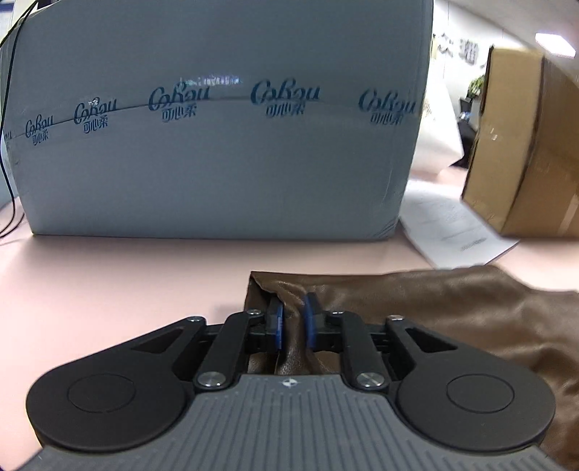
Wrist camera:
the grey-blue printed carton seen at (217, 127) camera range ... 20.6 centimetres
spatial distance the grey-blue printed carton seen at (217, 127) to the pink table seen at (127, 275) ... 15.7 centimetres
the pink table seen at (127, 275) camera depth ... 21.7 centimetres
spatial distance the spot at pixel (208, 231) to the spot at pixel (451, 73) ... 466.5 centimetres
dist the spot at pixel (332, 427) to the spot at pixel (436, 263) ... 25.4 centimetres
